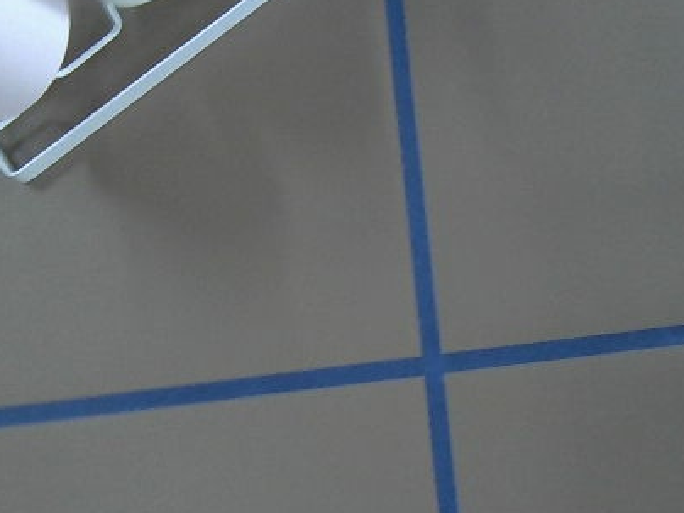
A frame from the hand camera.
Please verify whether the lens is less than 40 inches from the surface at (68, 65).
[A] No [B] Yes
B
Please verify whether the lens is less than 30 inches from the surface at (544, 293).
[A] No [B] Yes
B
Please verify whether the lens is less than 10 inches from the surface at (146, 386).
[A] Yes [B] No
B
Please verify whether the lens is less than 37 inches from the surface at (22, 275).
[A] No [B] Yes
B
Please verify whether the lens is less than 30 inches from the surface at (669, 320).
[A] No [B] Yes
B
